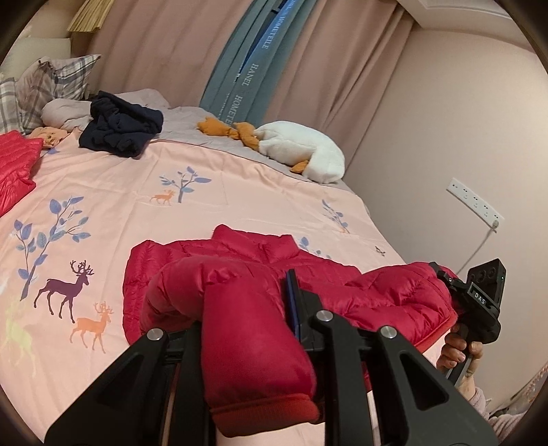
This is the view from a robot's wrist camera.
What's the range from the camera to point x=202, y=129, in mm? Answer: Its depth is about 931 mm.
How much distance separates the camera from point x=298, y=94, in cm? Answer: 131.3 cm or so.
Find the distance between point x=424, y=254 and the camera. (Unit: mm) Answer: Estimated at 997 mm.
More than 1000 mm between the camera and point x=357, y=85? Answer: Yep
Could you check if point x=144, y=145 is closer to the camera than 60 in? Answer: Yep
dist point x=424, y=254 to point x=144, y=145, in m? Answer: They're about 1.469 m apart.
